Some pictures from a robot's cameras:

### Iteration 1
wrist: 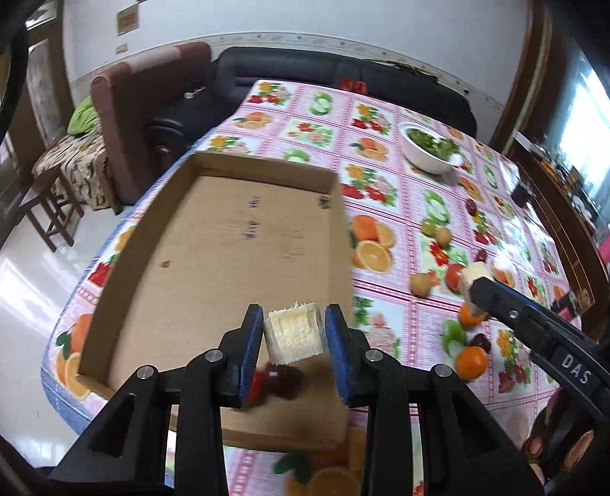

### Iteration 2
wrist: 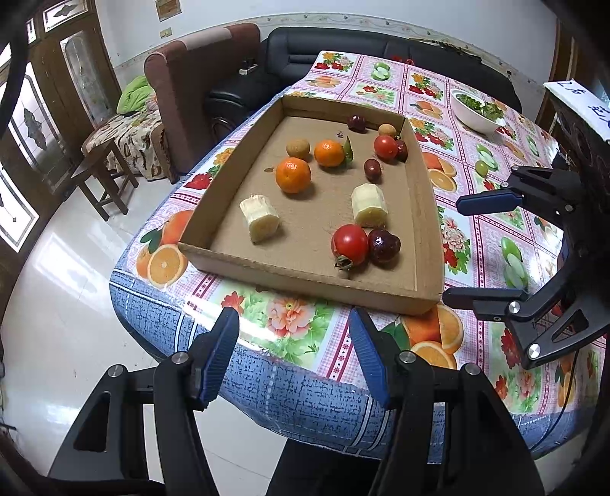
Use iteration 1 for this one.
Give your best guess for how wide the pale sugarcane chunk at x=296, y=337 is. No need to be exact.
Approx. 3 cm.
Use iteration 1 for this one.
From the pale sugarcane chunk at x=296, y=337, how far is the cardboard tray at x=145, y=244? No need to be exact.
Approx. 20 cm.
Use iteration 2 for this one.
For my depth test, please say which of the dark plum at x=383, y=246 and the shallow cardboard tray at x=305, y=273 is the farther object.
The dark plum.
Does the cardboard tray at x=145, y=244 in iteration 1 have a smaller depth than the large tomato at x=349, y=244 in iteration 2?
No.
